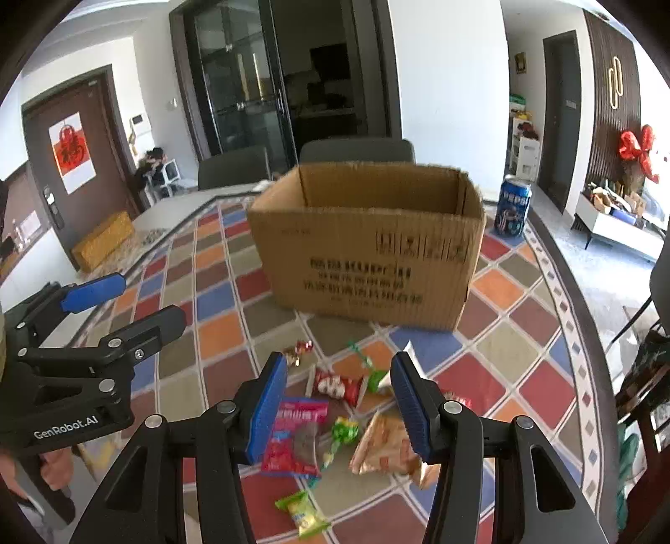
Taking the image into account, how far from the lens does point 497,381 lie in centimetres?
22.7

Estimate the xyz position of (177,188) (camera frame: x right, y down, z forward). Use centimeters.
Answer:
(-134.0, -82.7, 173.1)

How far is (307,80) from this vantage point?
2.691m

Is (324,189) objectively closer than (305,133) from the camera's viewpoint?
Yes

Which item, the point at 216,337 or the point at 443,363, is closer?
the point at 443,363

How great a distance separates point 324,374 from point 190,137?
7.088 feet

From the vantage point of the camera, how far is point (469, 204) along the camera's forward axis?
0.814ft

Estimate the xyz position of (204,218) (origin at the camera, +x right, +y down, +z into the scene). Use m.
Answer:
(-0.388, -0.203, 0.655)

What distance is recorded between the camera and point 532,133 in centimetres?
217.2

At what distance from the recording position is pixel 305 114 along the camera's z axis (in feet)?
9.575

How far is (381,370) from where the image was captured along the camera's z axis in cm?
24.2

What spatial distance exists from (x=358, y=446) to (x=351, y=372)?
0.089 m

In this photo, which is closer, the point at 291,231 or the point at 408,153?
the point at 291,231

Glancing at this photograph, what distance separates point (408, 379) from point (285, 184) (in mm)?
293

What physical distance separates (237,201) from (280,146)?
1.137 m

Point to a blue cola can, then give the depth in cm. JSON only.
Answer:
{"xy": [512, 206], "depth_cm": 36.7}

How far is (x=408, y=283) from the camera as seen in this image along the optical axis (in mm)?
249

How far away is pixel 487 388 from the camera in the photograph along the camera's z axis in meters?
0.223
